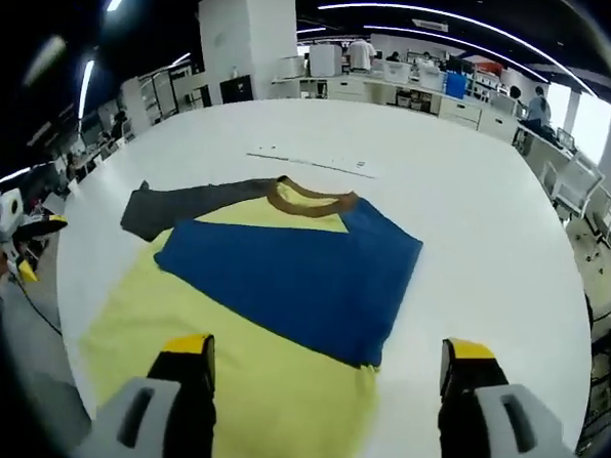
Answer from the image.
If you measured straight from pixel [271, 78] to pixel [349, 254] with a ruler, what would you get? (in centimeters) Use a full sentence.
Pixel [349, 254] lies at a distance from pixel [271, 78] of about 292.8 cm.
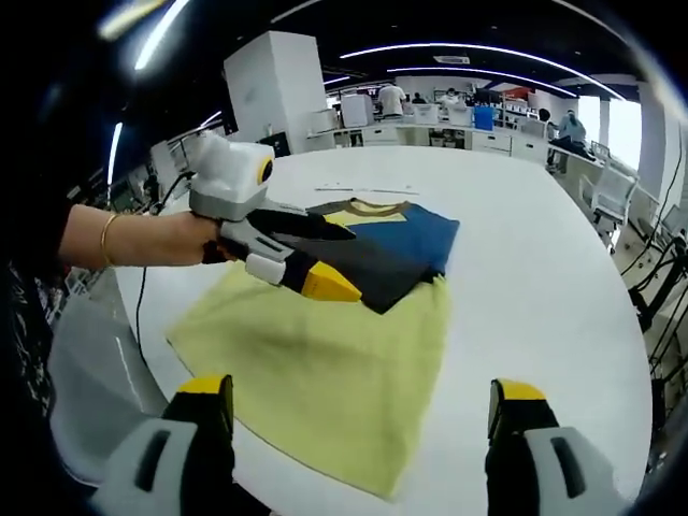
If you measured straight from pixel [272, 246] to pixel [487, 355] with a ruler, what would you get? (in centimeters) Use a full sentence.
Pixel [487, 355] lies at a distance from pixel [272, 246] of about 21.6 cm.
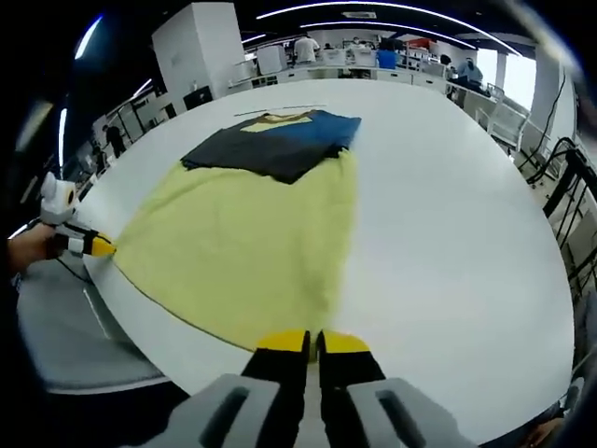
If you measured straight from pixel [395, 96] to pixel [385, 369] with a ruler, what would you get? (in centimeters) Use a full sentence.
Pixel [385, 369] lies at a distance from pixel [395, 96] of about 69.4 cm.
